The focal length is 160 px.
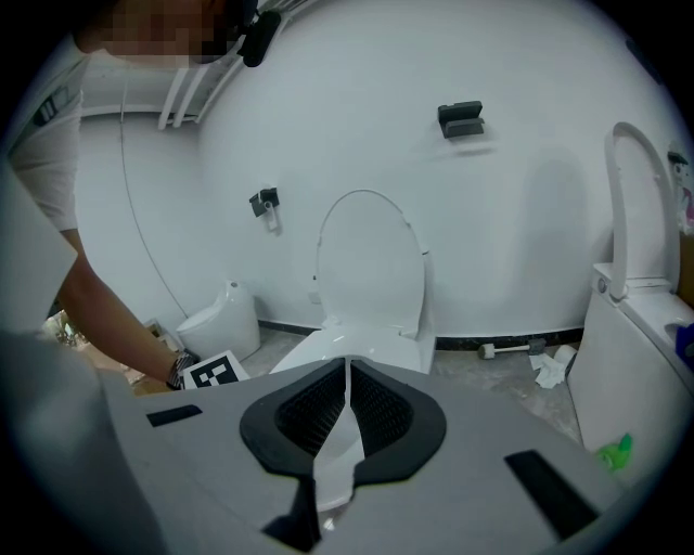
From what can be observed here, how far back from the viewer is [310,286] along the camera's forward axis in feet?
3.413

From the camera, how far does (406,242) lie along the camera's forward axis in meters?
0.414

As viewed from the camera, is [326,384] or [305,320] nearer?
[326,384]

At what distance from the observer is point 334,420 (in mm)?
90

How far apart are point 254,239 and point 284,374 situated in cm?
132.4

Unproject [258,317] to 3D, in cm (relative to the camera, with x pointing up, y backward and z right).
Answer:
(-38.9, -152.8, -93.0)

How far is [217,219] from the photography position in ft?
4.367

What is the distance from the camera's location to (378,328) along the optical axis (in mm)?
453

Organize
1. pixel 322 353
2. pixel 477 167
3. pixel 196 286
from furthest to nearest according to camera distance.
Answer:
pixel 196 286 > pixel 477 167 > pixel 322 353

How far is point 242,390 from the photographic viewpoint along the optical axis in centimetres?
6.2

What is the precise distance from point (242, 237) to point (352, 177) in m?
1.064

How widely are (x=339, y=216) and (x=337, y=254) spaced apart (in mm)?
121

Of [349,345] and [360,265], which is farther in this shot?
[360,265]

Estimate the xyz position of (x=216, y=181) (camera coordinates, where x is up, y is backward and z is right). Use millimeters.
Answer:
(929, -1168, -1269)

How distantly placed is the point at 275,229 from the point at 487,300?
1254 millimetres

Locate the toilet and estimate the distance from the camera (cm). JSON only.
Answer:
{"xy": [363, 348], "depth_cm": 39.1}

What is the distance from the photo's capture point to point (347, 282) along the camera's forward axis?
0.522 m

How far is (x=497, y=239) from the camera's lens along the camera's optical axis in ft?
1.703
